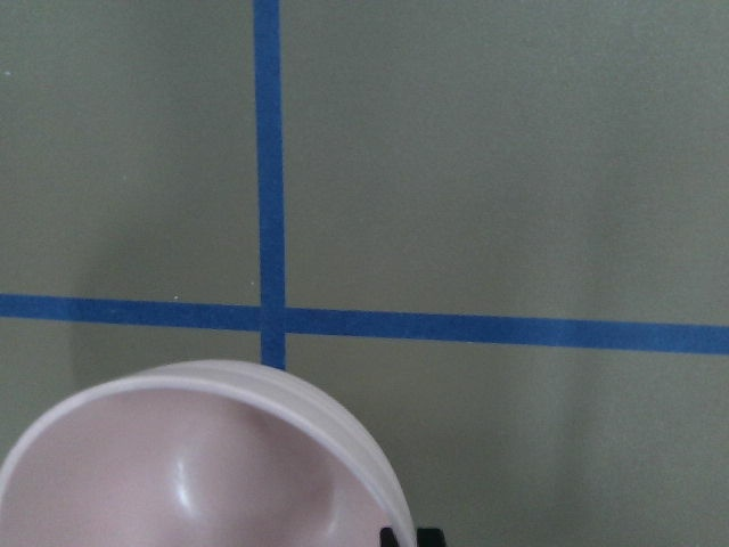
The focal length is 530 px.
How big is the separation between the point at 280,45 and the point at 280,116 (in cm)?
2.6

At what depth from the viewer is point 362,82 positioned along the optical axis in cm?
19.0

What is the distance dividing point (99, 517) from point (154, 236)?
0.332 ft

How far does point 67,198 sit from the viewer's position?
0.692 ft

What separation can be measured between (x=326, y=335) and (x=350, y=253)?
0.03m

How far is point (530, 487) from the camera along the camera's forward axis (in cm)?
19.4

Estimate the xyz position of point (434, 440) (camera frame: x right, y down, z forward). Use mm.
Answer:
(27, 63, 198)

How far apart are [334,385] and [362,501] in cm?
4.2

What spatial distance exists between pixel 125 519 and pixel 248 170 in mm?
130

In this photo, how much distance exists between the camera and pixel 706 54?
17.3 cm

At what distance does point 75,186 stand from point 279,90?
91 mm

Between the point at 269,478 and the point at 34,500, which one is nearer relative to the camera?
the point at 34,500

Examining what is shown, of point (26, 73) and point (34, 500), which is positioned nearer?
point (34, 500)

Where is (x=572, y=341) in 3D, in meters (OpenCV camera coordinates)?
(0.074, 0.024, 0.187)

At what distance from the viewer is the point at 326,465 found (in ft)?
0.62

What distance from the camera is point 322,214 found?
19.6 cm

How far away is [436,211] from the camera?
0.623 ft

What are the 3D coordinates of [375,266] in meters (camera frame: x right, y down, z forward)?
(0.005, -0.003, 0.195)

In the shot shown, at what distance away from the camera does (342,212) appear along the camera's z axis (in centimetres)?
19.5

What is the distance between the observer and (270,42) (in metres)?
0.19
